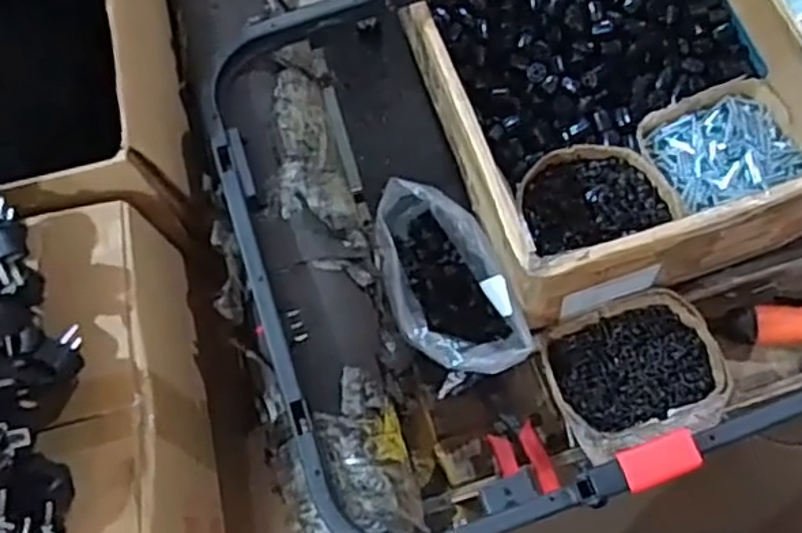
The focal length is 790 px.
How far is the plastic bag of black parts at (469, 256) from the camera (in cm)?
81.4
